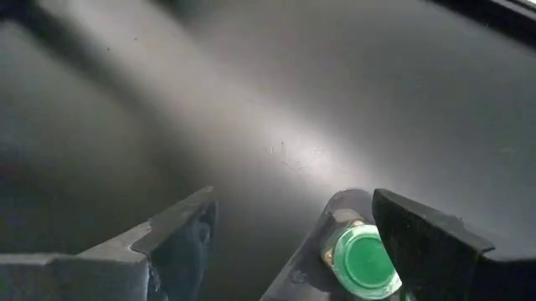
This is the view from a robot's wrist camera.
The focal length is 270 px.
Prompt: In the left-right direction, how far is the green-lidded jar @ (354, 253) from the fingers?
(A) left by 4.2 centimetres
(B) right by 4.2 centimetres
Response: (B) right by 4.2 centimetres

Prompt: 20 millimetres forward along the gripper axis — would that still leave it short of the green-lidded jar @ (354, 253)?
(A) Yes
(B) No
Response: (A) Yes

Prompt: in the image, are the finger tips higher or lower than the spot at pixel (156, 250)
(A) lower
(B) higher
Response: (B) higher

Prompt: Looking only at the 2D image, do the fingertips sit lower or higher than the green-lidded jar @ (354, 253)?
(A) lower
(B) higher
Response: (B) higher

